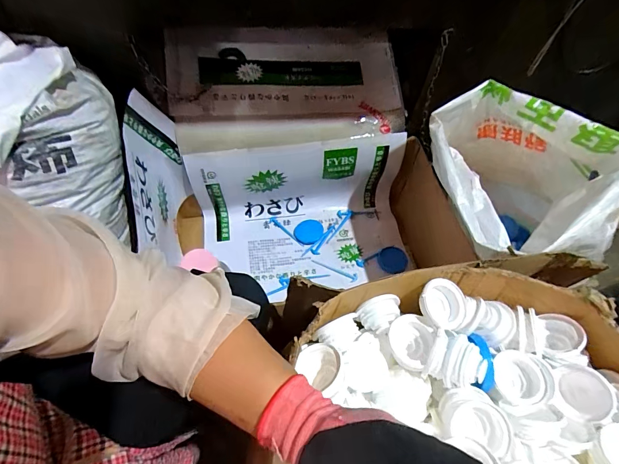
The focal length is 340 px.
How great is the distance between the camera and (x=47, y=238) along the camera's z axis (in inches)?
9.12

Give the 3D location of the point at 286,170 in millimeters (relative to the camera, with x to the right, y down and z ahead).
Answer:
(-58, -157, 862)

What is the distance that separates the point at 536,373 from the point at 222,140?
2.418 ft

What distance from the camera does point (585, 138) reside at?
64.3cm

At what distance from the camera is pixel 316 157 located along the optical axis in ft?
2.78

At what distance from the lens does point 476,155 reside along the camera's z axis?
0.91 m

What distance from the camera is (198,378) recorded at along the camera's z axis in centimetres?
29.2

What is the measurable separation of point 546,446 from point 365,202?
28.25 inches

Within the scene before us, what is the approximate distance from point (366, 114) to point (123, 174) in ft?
1.87

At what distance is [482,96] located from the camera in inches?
29.99

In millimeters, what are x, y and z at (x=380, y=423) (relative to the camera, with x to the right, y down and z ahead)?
(47, 126, 222)

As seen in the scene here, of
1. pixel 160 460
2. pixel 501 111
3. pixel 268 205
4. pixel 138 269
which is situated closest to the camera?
pixel 138 269

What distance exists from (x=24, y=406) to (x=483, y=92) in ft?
2.94

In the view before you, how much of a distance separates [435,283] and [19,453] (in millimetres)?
486

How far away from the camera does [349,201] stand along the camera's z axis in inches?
40.32

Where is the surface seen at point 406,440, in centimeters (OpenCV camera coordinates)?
(6.2, 13.3, 21.6)

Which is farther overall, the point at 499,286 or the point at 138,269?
the point at 499,286

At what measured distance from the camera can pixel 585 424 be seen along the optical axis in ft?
1.50

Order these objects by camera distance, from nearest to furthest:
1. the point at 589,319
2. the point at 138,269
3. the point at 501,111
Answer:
the point at 138,269
the point at 589,319
the point at 501,111

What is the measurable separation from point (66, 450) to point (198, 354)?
0.18 m

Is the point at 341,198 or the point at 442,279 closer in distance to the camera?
the point at 442,279

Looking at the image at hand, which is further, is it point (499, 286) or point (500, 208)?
point (500, 208)

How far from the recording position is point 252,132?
0.79m
